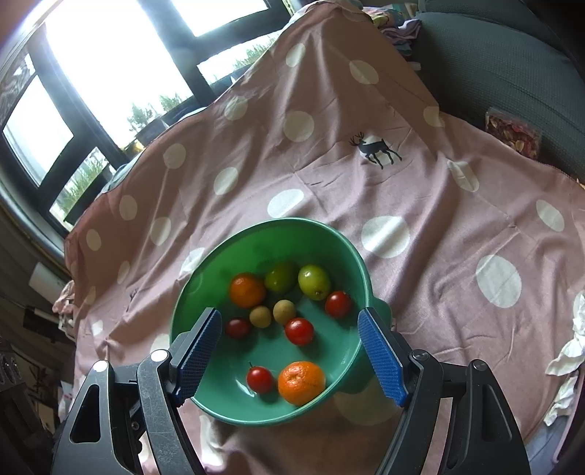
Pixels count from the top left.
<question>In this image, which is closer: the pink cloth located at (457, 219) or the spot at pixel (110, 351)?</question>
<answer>pink cloth located at (457, 219)</answer>
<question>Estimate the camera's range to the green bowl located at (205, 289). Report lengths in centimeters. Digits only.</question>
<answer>26.0</answer>
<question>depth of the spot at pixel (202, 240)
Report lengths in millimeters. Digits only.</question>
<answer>420</answer>
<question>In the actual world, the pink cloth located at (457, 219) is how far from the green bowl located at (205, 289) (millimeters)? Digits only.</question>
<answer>343</answer>
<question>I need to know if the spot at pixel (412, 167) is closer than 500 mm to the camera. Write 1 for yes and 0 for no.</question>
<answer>1</answer>
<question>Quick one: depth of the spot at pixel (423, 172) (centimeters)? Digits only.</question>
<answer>31.8</answer>
